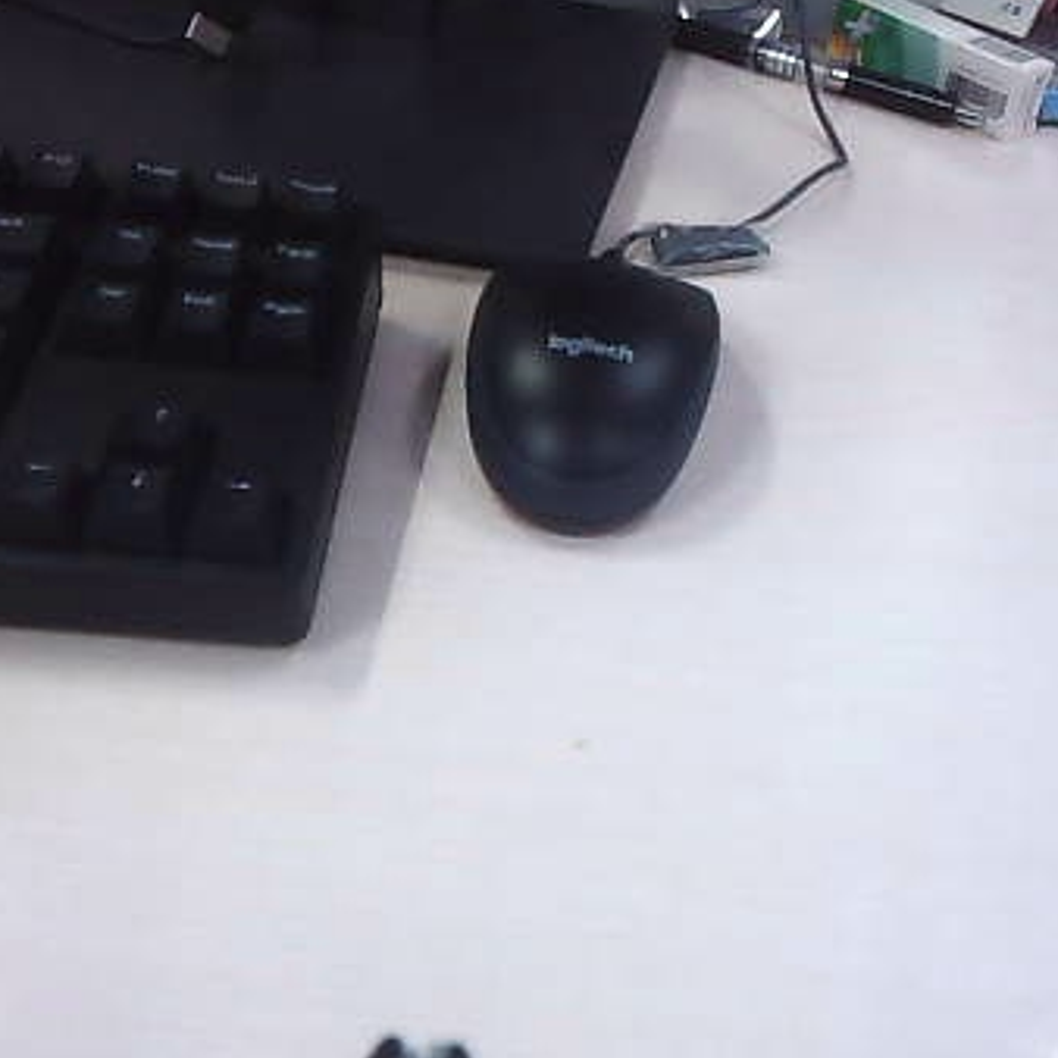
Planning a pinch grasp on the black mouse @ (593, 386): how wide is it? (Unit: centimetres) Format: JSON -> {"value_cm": 5.9}
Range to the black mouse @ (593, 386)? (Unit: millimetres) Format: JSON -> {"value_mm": 324}
